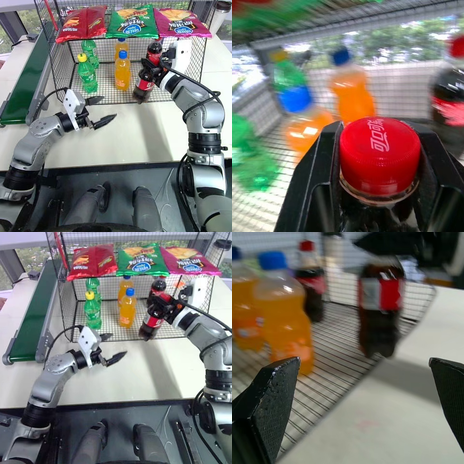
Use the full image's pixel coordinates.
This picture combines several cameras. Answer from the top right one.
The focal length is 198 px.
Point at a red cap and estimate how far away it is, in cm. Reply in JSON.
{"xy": [380, 153], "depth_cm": 6.6}
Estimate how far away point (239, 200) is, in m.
0.33
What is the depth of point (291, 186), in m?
0.06
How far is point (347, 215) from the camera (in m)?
0.07
